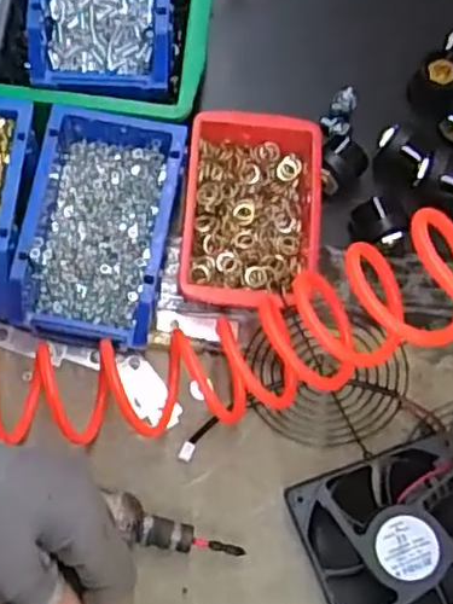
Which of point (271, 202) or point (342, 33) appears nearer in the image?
point (271, 202)

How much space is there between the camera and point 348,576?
0.507 m

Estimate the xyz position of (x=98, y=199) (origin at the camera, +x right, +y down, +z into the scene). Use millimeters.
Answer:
(-97, -77, 533)

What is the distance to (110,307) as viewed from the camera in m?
0.521

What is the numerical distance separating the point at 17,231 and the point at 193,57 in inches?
7.56

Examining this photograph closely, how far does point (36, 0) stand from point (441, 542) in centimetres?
45.8

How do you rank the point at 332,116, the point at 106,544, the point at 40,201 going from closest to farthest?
the point at 106,544 → the point at 40,201 → the point at 332,116

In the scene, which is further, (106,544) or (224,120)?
(224,120)

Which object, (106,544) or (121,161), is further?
(121,161)

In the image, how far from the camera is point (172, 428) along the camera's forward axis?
0.536 metres

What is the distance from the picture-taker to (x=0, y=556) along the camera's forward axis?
290 millimetres

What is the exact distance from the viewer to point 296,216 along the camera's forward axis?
554mm

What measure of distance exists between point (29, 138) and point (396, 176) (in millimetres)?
287

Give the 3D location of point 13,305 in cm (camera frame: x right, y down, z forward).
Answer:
(-15.1, 0.2, 49.8)

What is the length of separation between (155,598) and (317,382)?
20.1 cm

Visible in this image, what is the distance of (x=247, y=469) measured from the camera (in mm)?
537

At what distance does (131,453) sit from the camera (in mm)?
531

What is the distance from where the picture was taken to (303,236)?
549 mm

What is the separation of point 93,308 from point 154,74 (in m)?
0.175

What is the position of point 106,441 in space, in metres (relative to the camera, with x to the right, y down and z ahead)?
(-0.089, 0.103, 0.531)

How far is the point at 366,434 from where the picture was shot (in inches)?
21.07

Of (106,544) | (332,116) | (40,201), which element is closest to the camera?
(106,544)

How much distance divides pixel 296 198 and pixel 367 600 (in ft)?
0.947
